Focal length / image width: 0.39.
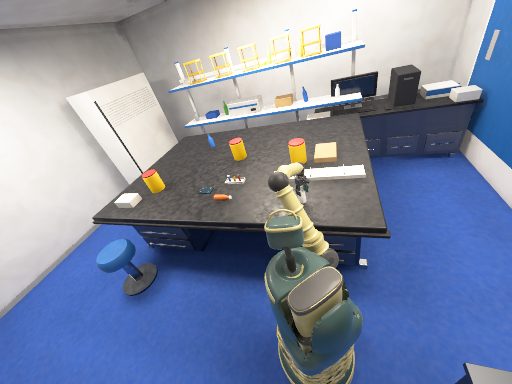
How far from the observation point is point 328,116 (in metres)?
3.32

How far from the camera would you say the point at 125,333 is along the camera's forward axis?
225.0 cm

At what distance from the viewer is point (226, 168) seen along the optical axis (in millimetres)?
2629

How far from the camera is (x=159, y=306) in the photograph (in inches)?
94.55

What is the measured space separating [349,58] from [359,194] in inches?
130.88

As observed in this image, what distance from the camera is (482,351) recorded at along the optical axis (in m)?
1.51

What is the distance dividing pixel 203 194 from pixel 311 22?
11.752 feet

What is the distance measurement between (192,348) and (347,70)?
4.79 meters

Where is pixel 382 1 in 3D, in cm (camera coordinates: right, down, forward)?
(195.0, -293.6, 328.0)

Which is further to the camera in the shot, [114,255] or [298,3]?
[298,3]

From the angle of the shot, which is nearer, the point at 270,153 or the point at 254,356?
the point at 254,356

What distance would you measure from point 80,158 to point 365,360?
4.87 meters

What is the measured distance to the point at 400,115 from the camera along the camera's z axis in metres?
3.00

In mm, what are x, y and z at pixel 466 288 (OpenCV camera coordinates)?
(1810, 830, 1830)

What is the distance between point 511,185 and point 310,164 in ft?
7.16

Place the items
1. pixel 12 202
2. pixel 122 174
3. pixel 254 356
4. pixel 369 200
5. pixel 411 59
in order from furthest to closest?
1. pixel 122 174
2. pixel 411 59
3. pixel 12 202
4. pixel 254 356
5. pixel 369 200

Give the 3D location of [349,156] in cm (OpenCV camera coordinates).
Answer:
(96.0, -36.5, 218.6)

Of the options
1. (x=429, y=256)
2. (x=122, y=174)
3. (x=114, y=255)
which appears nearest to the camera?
(x=429, y=256)

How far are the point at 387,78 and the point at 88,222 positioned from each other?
19.816 feet

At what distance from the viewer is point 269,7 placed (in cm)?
368.0

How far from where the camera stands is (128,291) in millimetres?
2628

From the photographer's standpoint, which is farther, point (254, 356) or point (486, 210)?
point (486, 210)

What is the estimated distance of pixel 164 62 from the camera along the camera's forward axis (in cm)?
476.0
